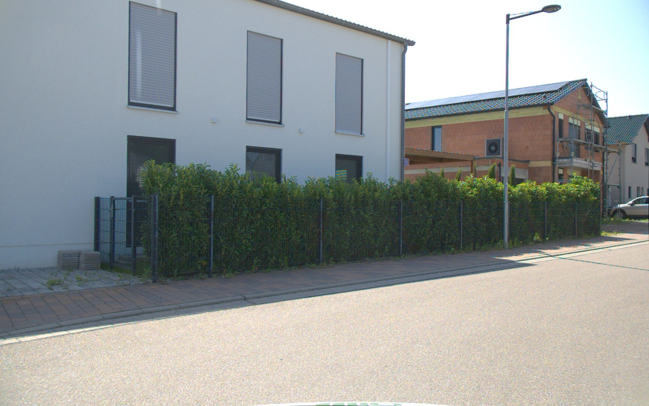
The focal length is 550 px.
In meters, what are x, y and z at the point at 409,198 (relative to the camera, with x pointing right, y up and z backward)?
(1.94, 0.04, -13.28)

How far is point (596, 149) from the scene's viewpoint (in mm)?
32362

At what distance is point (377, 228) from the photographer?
12.5 meters

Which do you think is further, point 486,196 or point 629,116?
point 629,116

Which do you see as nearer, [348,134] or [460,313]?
[460,313]

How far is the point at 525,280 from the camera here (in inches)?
394

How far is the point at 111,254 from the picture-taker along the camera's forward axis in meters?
11.1

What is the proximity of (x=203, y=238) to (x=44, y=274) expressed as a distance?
9.75ft

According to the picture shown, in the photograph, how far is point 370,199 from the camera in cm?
1237

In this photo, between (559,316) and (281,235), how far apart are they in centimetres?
525

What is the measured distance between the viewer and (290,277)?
956 centimetres

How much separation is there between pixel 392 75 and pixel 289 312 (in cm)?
1093

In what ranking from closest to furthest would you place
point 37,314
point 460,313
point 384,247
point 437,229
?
point 37,314 → point 460,313 → point 384,247 → point 437,229

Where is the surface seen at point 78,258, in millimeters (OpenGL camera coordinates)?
(-4792, -1078, -10403)

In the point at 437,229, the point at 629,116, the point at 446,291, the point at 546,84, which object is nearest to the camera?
the point at 446,291

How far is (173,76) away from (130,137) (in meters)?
1.63

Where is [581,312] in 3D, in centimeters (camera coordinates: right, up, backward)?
(344, -147, -746)

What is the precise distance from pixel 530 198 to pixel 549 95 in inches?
551

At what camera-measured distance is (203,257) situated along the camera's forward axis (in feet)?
31.0

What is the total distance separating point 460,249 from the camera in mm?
14213

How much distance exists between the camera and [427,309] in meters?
7.41

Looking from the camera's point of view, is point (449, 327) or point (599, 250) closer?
point (449, 327)

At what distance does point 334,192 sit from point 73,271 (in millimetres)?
5281
